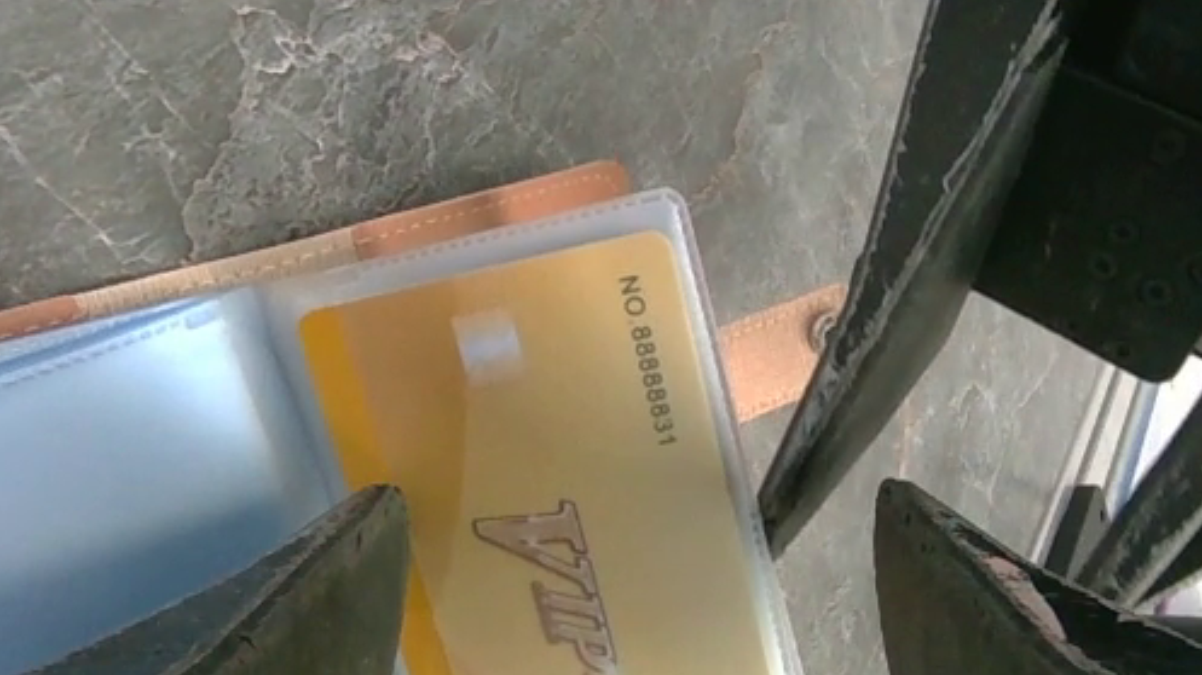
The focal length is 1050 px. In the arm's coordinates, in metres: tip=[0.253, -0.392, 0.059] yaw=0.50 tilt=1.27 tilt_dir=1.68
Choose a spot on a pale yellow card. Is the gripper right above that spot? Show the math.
Pale yellow card: at (509, 381)
Going straight down, the gripper lands at: (636, 508)
Gap right in the image ≈ -0.017 m
Gap up in the image ≈ 0.017 m
Image right, in the arm's axes = (cos(yaw), sin(yaw)) = (cos(0.50), sin(0.50)) = (0.878, 0.479)
Image up, in the arm's axes = (-sin(yaw), cos(yaw)) = (-0.479, 0.878)
Move = gap right × image right + gap up × image up = -0.017 × (0.878, 0.479) + 0.017 × (-0.479, 0.878) = (-0.023, 0.007) m
Target = tip + move = (0.253, -0.392) + (-0.023, 0.007) = (0.230, -0.385) m
Distance to move = √((-0.023)² + 0.007²) = 0.024 m
Lined up (within 0.02 m)? 0.024 ≥ 0.02, so no
